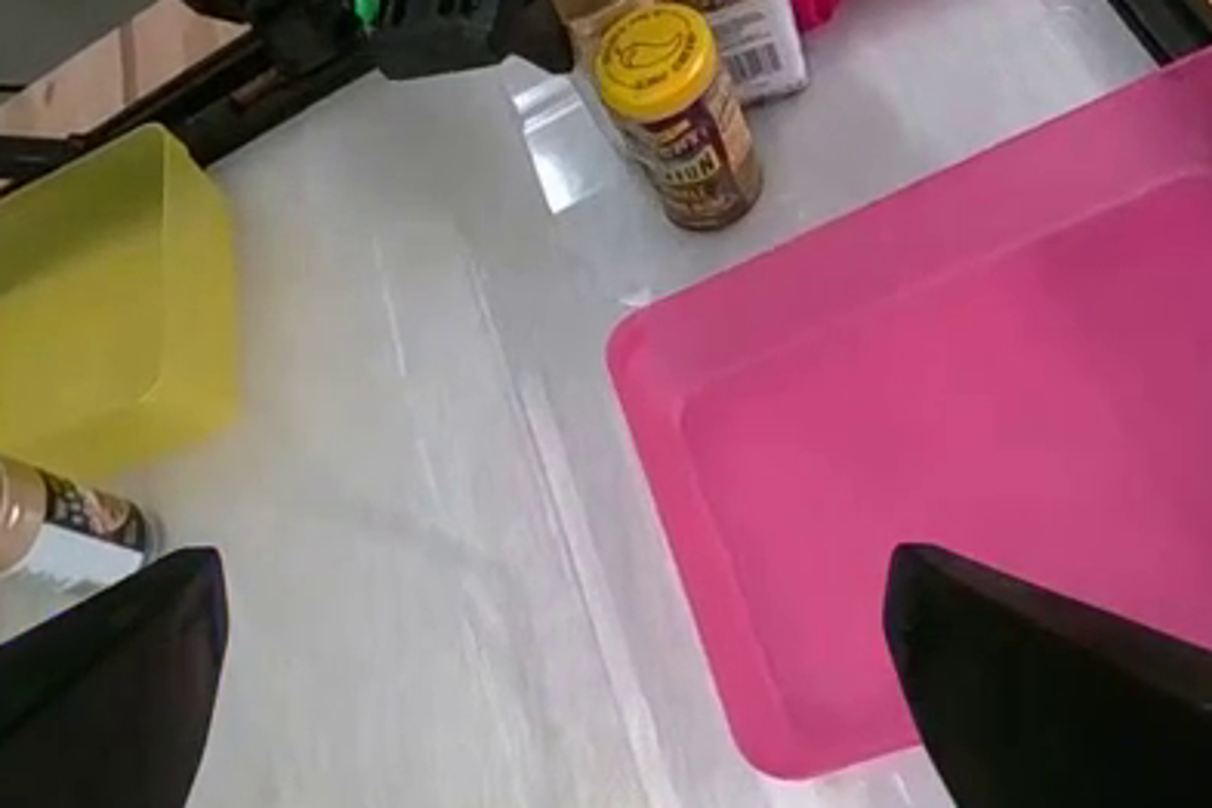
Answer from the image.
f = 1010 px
Question: Drawing a vertical line through the tan-lidded spice jar at (26, 525), how many of the yellow-lidded jar at (661, 78) and the tan-lidded spice jar at (26, 525) lie strictly to its left in the picture: none or one?
Answer: none

Question: Which edge of the image, left or right, should be trimmed inward to remove the tan-lidded spice jar at (26, 525) while keeping the yellow-lidded jar at (661, 78)?
Answer: left

